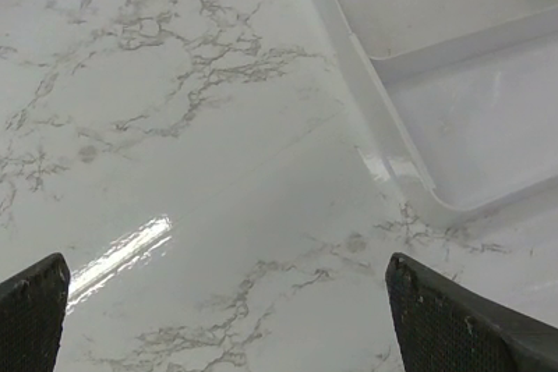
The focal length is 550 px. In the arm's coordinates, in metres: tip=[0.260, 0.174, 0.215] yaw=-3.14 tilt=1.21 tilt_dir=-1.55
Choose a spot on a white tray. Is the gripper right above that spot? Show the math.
White tray: at (500, 81)
Where the gripper would land: (241, 338)
Gap right in the picture ≈ 0.184 m
Gap up in the picture ≈ 0.173 m
Picture right, in the arm's axes = (cos(yaw), sin(yaw)) = (cos(-3.14), sin(-3.14)) = (-1.000, -0.002)
Picture up, in the arm's axes = (-sin(yaw), cos(yaw)) = (0.002, -1.000)
Move = gap right × picture right + gap up × picture up = 0.184 × (-1.000, -0.002) + 0.173 × (0.002, -1.000) = (-0.184, -0.173) m
Target = tip + move = (0.260, 0.174) + (-0.184, -0.173) = (0.076, 0.001) m
Distance to move = √((-0.184)² + (-0.173)²) = 0.253 m
Lined up (within 0.02 m)? 0.253 ≥ 0.02, so no
